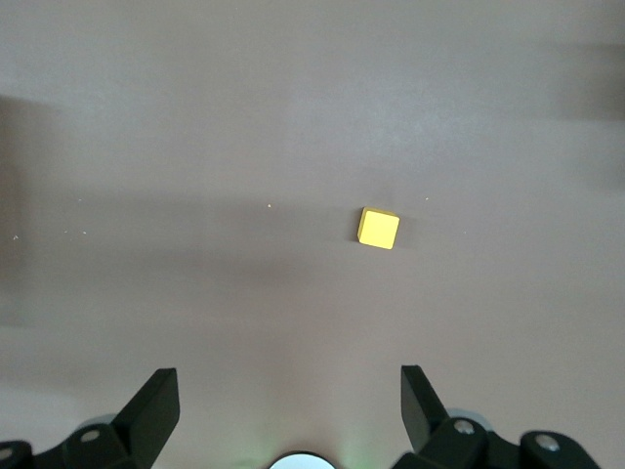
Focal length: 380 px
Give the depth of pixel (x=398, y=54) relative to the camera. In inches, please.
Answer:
~21.5 inches
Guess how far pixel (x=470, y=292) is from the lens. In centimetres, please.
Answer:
~61.6 centimetres
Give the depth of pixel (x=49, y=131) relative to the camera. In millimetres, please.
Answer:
~596 millimetres
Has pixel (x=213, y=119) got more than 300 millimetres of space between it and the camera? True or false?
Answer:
True
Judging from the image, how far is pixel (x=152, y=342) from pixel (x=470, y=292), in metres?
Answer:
~0.552 metres
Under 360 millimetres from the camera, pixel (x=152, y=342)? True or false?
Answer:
False
